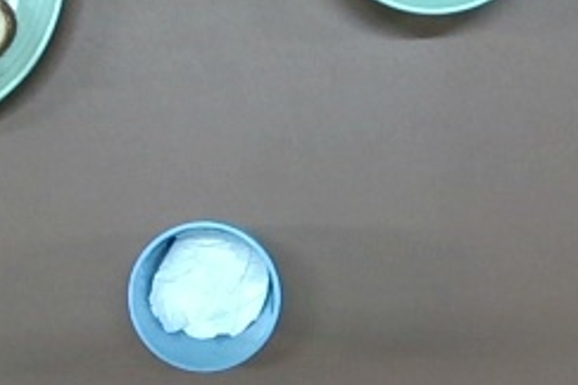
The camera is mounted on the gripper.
[request] Is the blue cup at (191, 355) thinner than 50 mm in width?
[A] No [B] Yes
[reply] A
[request] Which way should someone move the blue cup so it appears centred left-to-right in the photo, with the camera unchanged?
[A] right [B] left
[reply] A
